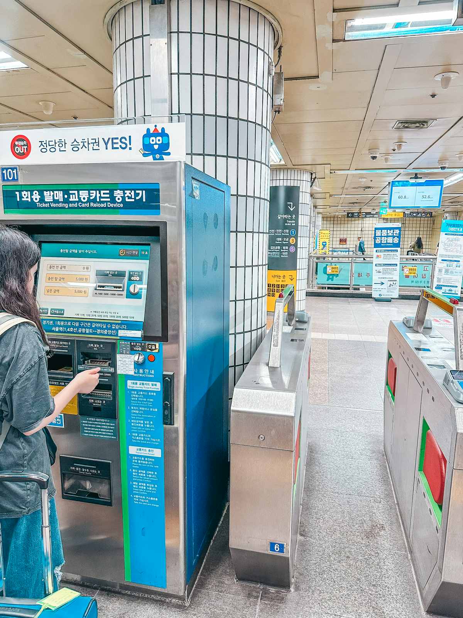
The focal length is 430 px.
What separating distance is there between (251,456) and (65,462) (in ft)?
2.54

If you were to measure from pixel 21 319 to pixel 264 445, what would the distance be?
3.17 feet

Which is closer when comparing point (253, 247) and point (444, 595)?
point (444, 595)

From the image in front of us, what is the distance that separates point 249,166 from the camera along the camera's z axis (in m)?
2.42

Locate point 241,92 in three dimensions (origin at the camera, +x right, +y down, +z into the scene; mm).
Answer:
(53, -1165, 2305)

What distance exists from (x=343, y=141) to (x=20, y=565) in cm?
631

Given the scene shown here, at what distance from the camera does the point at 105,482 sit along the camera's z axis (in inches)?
68.4

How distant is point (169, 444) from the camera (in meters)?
1.64

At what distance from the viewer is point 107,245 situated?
1651 millimetres

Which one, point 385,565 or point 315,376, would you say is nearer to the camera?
point 385,565

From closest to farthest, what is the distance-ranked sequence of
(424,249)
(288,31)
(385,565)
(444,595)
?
(444,595)
(385,565)
(288,31)
(424,249)

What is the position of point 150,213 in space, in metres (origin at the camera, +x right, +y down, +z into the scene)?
(-0.29, -0.35, 1.55)

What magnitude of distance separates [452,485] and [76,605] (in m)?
1.23

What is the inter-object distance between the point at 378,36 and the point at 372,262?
28.7 ft

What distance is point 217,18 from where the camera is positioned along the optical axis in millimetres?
2188

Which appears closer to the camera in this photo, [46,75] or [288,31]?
[288,31]

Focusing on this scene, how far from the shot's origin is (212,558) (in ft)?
6.59

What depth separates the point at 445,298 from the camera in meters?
2.04

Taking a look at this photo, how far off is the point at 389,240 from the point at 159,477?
9145 mm

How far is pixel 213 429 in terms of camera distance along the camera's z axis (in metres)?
2.10

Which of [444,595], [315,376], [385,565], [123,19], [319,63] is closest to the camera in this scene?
[444,595]

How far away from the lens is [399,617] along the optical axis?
66.4 inches

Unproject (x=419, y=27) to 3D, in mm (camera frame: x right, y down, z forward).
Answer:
(1256, -1883, 2857)
